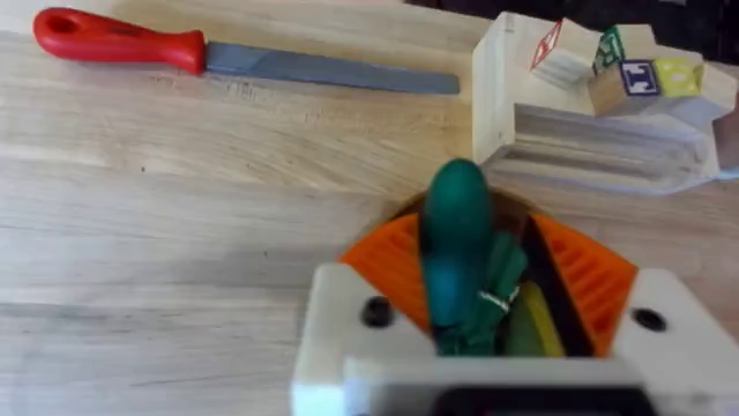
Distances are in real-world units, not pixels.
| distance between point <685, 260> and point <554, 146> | 6.7 inches. |
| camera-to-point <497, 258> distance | 9.2 inches. |
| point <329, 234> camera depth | 12.1 inches. |
